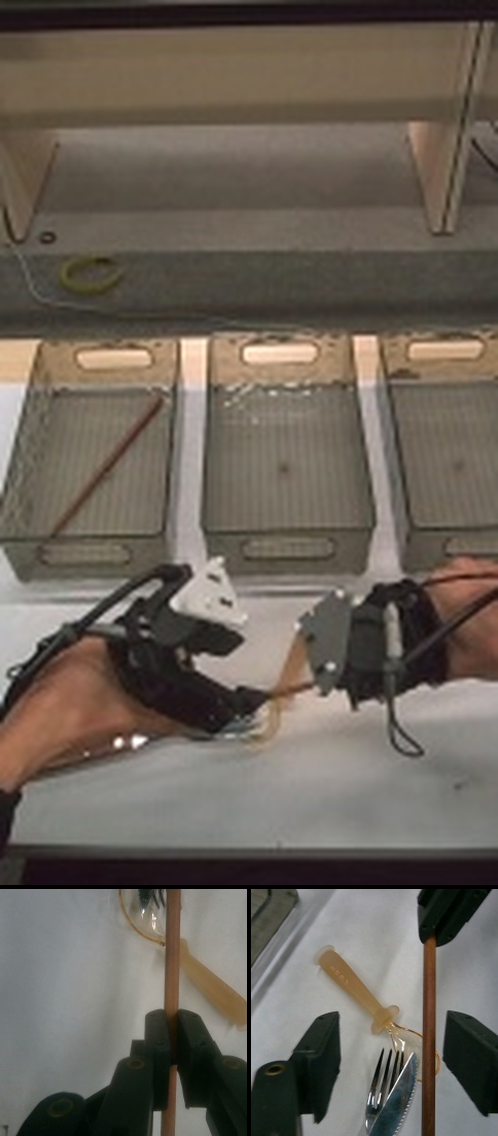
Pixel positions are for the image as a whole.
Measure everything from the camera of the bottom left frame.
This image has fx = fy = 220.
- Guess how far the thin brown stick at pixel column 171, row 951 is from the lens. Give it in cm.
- Around 8.0 centimetres.
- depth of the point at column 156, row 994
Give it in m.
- Around 0.158 metres.
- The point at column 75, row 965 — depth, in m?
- Around 0.150 metres.
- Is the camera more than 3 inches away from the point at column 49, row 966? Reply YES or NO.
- YES.
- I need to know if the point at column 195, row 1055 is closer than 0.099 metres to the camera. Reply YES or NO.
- YES.
